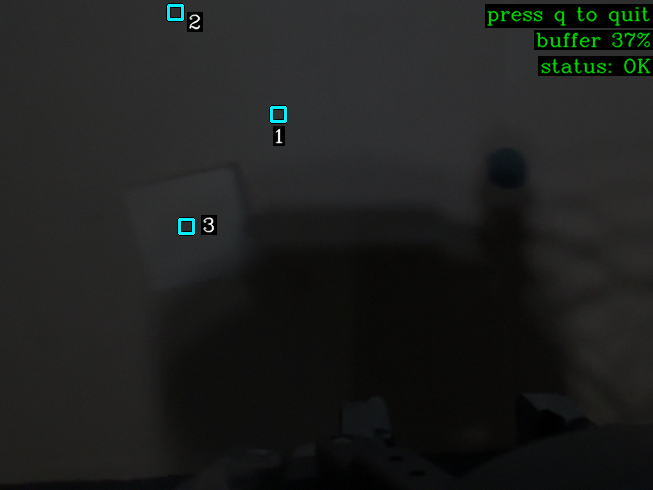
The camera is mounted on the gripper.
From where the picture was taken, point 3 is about 0.336 meters away.
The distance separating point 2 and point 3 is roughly 0.112 meters.
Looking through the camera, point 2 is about 0.369 meters away.
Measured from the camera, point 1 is 0.379 meters away.
